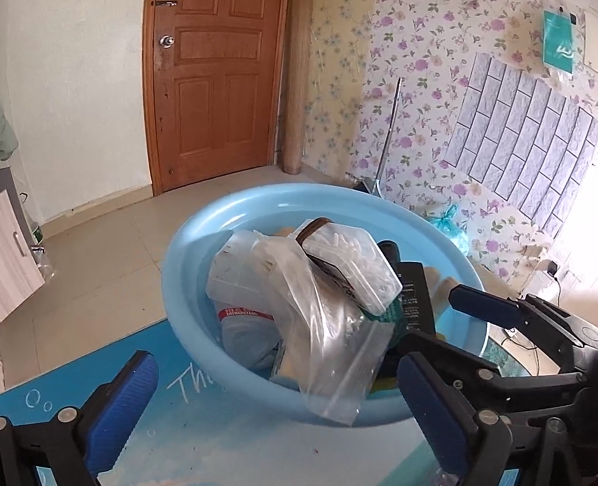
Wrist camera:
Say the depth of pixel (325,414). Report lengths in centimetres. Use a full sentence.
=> The camera sees pixel (325,414) at a depth of 11.2cm.
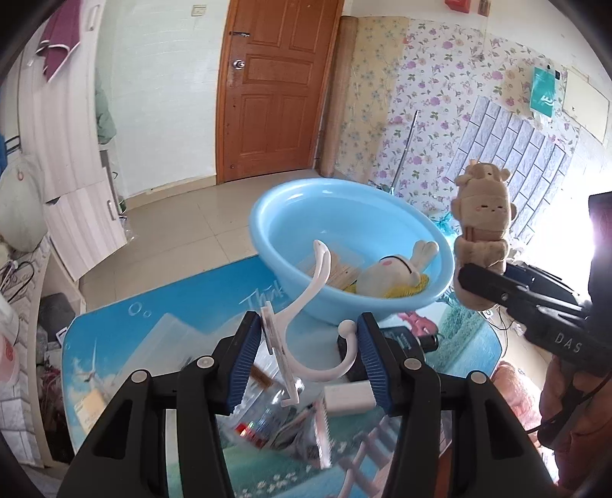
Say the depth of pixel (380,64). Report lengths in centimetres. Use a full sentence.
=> The camera sees pixel (380,64) at a depth of 117.2cm.
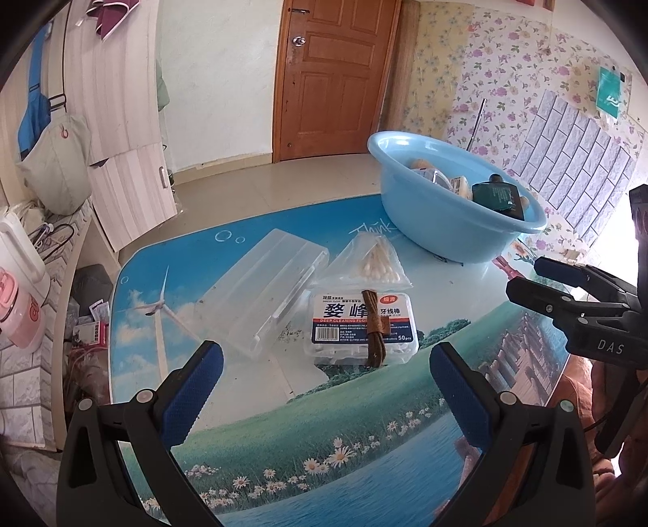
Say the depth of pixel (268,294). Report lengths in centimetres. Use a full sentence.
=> The camera sees pixel (268,294) at a depth of 17.6cm.
